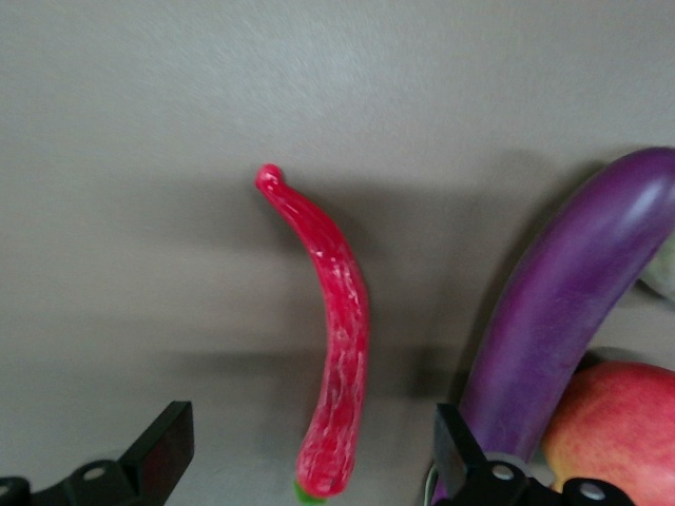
To land the fingertips on the red chili pepper at (334,336), translate the gripper 0.8 centimetres right, 2.4 centimetres up and 2.5 centimetres forward.
From the end effector fingertips to the purple eggplant at (558,326) it is 10.6 centimetres.
